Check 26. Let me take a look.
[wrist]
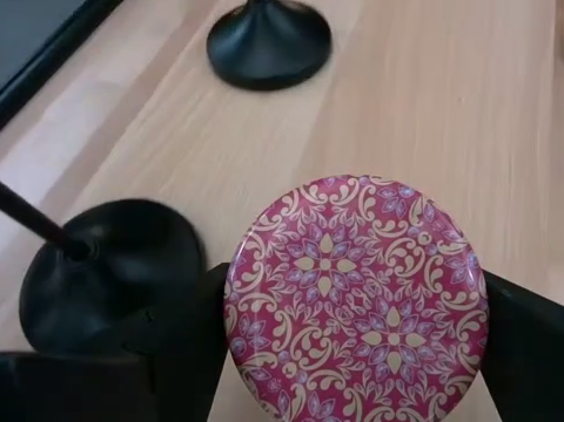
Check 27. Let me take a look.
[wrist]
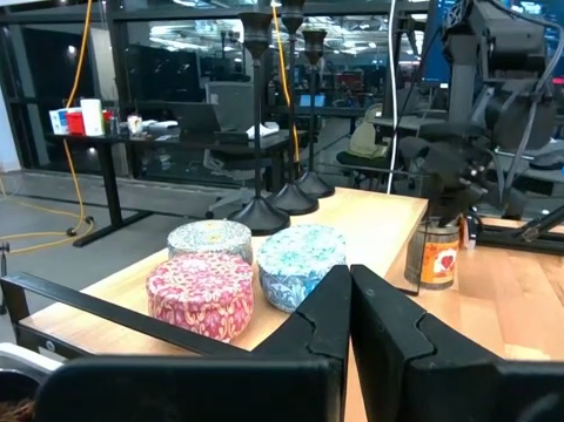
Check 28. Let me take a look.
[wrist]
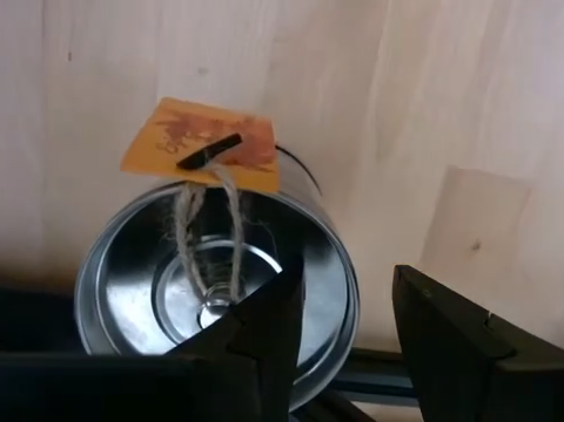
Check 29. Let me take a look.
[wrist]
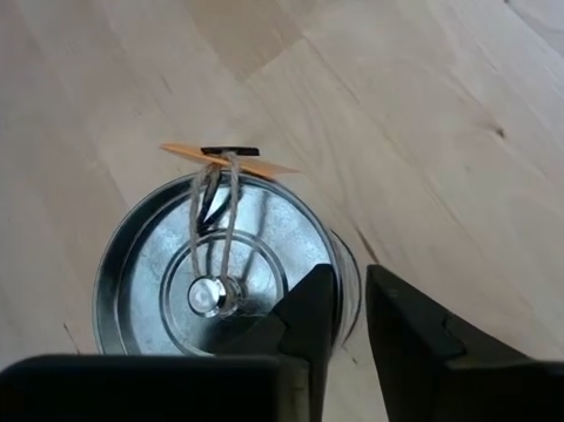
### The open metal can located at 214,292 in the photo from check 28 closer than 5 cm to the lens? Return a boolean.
False

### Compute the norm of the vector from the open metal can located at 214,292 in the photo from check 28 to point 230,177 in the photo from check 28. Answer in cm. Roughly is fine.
3

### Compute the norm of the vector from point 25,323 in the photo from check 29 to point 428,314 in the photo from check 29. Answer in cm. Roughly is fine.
24

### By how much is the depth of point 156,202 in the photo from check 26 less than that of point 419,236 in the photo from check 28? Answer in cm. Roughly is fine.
4

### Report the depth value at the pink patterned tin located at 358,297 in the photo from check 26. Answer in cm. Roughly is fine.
8

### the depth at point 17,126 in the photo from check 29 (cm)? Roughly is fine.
26

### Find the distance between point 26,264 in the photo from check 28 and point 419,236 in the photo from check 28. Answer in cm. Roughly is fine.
19

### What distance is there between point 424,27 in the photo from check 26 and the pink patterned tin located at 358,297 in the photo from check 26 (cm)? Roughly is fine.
20

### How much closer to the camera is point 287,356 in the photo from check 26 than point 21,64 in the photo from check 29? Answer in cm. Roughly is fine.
19

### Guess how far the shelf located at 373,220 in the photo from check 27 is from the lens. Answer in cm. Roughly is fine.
43

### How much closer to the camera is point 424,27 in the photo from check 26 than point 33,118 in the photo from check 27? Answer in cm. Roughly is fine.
384

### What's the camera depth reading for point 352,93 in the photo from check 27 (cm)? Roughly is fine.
346

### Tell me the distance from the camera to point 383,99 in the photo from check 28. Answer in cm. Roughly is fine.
17

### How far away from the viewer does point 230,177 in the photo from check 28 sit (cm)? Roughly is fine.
9

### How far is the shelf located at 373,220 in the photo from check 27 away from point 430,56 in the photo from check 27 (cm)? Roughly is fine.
98

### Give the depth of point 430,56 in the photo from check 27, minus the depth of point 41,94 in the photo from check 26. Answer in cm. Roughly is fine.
74

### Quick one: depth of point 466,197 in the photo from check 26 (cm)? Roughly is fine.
16

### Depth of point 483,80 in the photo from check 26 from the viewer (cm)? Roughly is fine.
19

